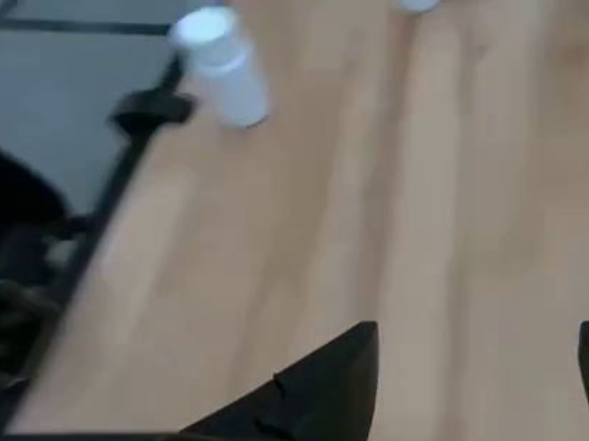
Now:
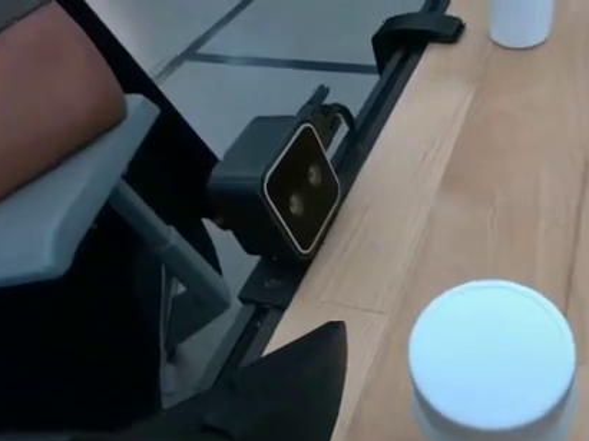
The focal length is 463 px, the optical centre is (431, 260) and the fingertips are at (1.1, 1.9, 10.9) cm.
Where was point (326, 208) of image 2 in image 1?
[31, 338]
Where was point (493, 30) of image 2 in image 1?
[216, 111]
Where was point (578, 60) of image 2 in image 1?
[292, 138]
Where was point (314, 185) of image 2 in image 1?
[10, 327]
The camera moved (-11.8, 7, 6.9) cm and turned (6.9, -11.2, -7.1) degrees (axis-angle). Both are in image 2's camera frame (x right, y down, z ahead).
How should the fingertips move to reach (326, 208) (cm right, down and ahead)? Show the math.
In image 1: (31, 338)
Lens distortion: small
With the camera's turn undone = (31, 338) rotated by (-6.9, 11.2, 7.1) degrees = (153, 343)
Shift in x = 153 - 326 = -173 px
Pixels from centre = 153 - 431 = -278 px
Depth = (focal length · move right - pixels from centre · move ahead) / shift = (463 · (-11.8) - (-278) · 6.9) / (-173) = (-5463.4 - (-1918.2)) / (-173) = -3545.2 / (-173) = 20.5 cm
Right of the camera = (x - centre x) · depth / focal length = (326 - 431) · 20.5 / 463 = -4.6 cm
Down from the camera = (y - centre y) · depth / focal length = (208 - 260) · 20.5 / 463 = -2.3 cm
Offset = (right, down, depth) - fingertips = (-4.6, -2.3, 20.5) - (1.1, 1.9, 10.9) = (-5.7, -4.2, 9.6) cm
Is that point where the fingertips would close? no
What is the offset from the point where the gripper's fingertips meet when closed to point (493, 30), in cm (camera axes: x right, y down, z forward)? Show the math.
In image 1: (216, 111)
Lens distortion: small
With the camera's turn undone = (216, 111) rotated by (-6.9, 11.2, 7.1) degrees = (337, 160)
Shift in x = 337 - 493 = -156 px
Pixels from centre = 337 - 431 = -94 px
Depth = (focal length · move right - pixels from centre · move ahead) / shift = (463 · (-11.8) - (-94) · 6.9) / (-156) = (-5463.4 - (-648.6)) / (-156) = -4814.8 / (-156) = 30.9 cm
Right of the camera = (x - centre x) · depth / focal length = (493 - 431) · 30.9 / 463 = 4.1 cm
Down from the camera = (y - centre y) · depth / focal length = (30 - 260) · 30.9 / 463 = -15.3 cm
Offset = (right, down, depth) - fingertips = (4.1, -15.3, 30.9) - (1.1, 1.9, 10.9) = (3.0, -17.2, 20.0) cm
Is that point where the fingertips would close? no
